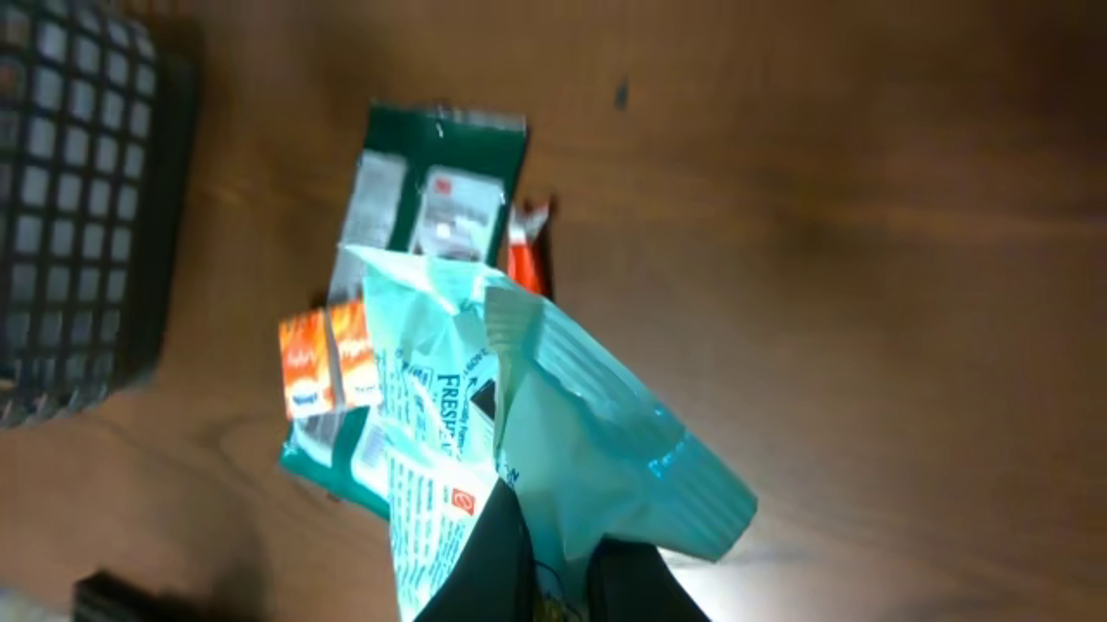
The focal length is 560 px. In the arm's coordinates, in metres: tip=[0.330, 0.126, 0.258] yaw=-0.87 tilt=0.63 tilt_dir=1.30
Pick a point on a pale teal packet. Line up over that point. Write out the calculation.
Pale teal packet: at (537, 415)
Where the gripper would land: (715, 399)
Gap right in the image ~ 0.003 m
Gap up in the image ~ 0.018 m, after correcting for the viewing angle (in raw pixels, the point is below the landing spot)
Image right, in the arm's axes = (cos(yaw), sin(yaw)) = (cos(-0.87), sin(-0.87)) = (0.645, -0.764)
Image up, in the arm's axes = (-sin(yaw), cos(yaw)) = (0.764, 0.645)
Move = gap right * image right + gap up * image up = 0.003 * (0.645, -0.764) + 0.018 * (0.764, 0.645) = (0.016, 0.009) m
New position = tip + move = (0.330, 0.126) + (0.016, 0.009) = (0.346, 0.135) m
Distance to move = sqrt(0.016**2 + 0.009**2) = 0.018 m
Already lined up (within 0.02 m)? 0.018 < 0.02, so yes
